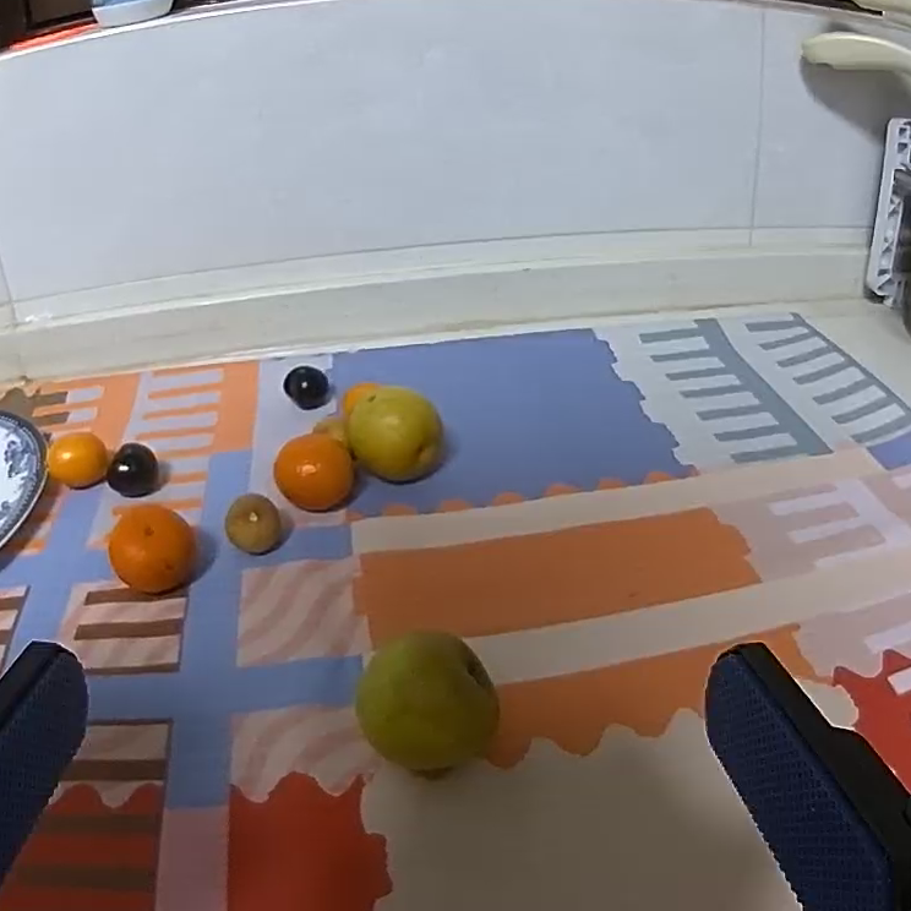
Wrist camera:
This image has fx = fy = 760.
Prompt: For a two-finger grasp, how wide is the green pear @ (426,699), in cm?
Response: 4.7

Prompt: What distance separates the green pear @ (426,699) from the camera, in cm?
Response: 23.2

